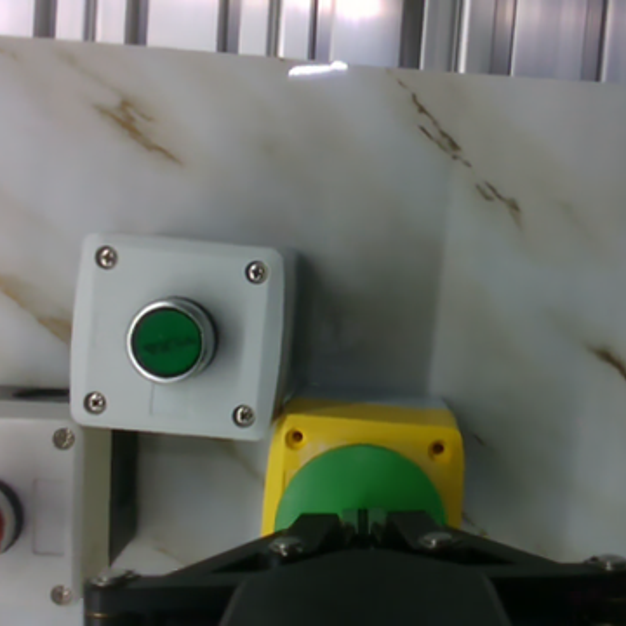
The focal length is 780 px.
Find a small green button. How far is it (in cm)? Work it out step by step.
Pixel: (166, 341)
Edges: (131, 343), (202, 343)
Size in pixels = 202 - 131 = 71 px
True size ≈ 2.4 cm
Depth = focal length · true size / size in pixels = 780 · 2.4 / 71 = 26.4 cm
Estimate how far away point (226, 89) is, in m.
0.34
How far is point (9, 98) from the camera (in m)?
0.34
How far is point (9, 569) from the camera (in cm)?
28.4
